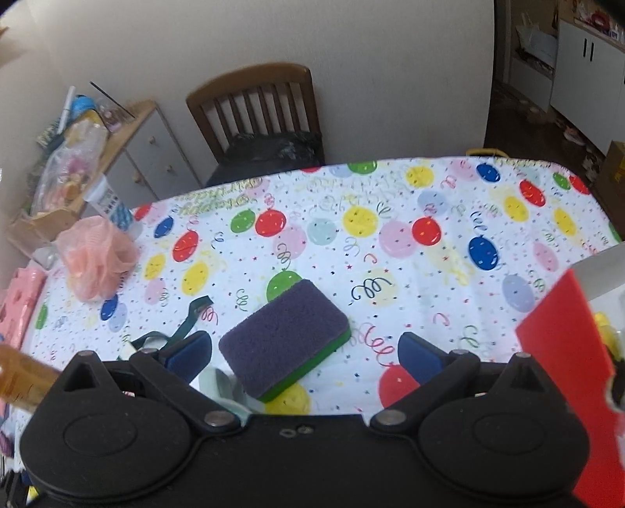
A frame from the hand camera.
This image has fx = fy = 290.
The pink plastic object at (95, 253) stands 9.5 cm high.
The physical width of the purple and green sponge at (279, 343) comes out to 7.3 cm.
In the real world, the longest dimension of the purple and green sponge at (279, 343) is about 10.9 cm.
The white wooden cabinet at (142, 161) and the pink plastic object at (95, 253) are 62.0 cm apart.
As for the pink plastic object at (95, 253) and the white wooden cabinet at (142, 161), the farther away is the white wooden cabinet.
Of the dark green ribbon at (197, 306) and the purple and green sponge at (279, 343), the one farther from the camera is the dark green ribbon.
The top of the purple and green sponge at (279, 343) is 3.3 cm above the table.
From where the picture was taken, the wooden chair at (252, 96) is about 90.5 cm away.
